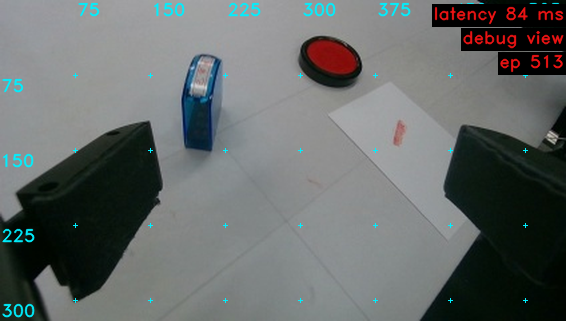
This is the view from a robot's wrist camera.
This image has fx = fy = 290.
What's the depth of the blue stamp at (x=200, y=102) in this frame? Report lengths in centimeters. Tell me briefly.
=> Roughly 18.6 cm.
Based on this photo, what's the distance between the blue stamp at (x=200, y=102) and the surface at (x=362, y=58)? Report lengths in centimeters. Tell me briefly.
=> Estimated: 22.9 cm.
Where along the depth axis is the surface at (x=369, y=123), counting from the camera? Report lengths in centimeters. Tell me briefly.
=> The camera is 28.4 cm from the surface at (x=369, y=123).
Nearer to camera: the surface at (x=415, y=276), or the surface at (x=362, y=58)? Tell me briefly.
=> The closer one is the surface at (x=415, y=276).
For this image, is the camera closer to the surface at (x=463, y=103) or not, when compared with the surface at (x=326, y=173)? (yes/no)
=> no
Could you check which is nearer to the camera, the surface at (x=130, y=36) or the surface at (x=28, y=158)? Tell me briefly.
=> The surface at (x=28, y=158), it seems.
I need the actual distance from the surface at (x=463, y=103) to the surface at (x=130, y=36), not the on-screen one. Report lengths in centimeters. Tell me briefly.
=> Roughly 36.8 cm.
